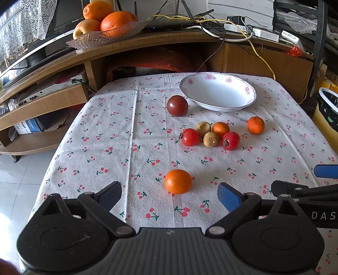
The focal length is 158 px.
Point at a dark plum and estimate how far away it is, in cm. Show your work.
Location: (177, 105)
Opposite edges: (166, 106), (188, 106)
Size in pixels = 188 - 166 = 22 px
Physical size ≈ 4.3 cm
Depth = focal length * physical size / size in pixels = 158 * 4.3 / 22 = 30.9 cm
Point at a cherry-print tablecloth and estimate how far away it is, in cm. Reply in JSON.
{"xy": [105, 148], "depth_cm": 25.5}
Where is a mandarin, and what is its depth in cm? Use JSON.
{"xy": [256, 125], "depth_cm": 25.2}
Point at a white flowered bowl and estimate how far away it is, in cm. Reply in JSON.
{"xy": [217, 93], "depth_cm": 36.5}
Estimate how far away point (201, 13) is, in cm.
47.7
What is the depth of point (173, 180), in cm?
18.4
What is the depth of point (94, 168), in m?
0.226
